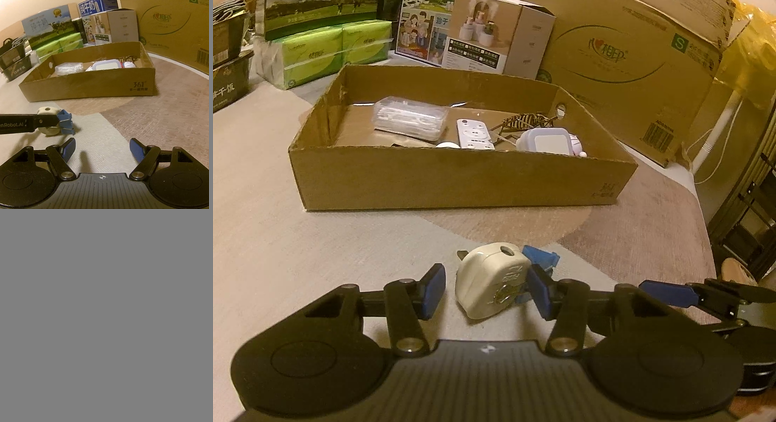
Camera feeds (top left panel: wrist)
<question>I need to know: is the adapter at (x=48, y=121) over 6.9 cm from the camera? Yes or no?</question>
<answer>Yes</answer>
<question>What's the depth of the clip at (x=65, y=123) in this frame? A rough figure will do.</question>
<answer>~19 cm</answer>
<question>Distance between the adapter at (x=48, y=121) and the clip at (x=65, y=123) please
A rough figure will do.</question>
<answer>~4 cm</answer>
